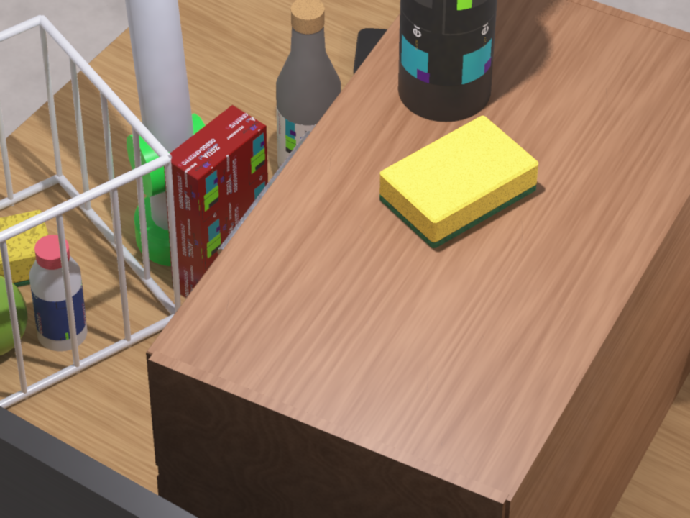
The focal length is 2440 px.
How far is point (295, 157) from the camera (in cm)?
195.3
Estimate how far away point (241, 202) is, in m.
2.192
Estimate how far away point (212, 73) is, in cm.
245.6
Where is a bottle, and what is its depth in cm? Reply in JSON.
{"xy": [54, 296], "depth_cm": 215.2}
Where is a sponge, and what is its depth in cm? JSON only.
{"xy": [458, 181], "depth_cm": 187.4}
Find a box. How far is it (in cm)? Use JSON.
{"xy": [215, 188], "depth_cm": 214.4}
